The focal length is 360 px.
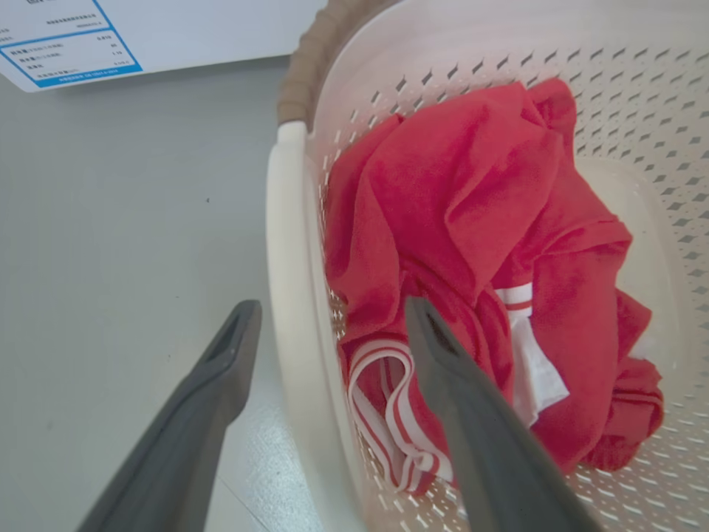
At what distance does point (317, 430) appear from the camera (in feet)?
0.293

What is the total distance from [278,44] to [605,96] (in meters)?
0.200

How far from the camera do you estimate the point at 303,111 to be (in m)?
0.113

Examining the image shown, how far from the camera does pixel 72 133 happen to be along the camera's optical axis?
0.244 meters

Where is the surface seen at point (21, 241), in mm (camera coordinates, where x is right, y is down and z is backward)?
(-223, -17, -227)

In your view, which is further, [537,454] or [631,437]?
[631,437]

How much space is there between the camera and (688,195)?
9.88 inches

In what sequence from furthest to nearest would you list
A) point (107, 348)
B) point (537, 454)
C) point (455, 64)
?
point (107, 348), point (455, 64), point (537, 454)

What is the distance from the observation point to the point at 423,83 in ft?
0.567

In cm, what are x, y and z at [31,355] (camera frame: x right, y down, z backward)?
(-20.8, 5.8, -21.5)

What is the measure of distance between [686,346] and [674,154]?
134 millimetres

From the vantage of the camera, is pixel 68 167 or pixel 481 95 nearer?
pixel 481 95

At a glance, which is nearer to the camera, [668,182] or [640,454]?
[640,454]

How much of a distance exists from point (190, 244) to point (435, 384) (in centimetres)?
20.7

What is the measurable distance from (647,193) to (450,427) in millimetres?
288

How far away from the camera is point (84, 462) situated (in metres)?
0.210

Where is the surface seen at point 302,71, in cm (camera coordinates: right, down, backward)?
(-1.7, -6.4, -11.9)

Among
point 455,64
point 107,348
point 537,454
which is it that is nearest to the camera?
point 537,454

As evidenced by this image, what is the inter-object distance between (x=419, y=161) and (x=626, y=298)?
13.5 centimetres

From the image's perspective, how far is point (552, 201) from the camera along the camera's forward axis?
0.585 feet

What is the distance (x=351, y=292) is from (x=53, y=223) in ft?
0.711

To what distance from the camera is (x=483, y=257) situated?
6.75 inches

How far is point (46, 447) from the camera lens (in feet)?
0.683
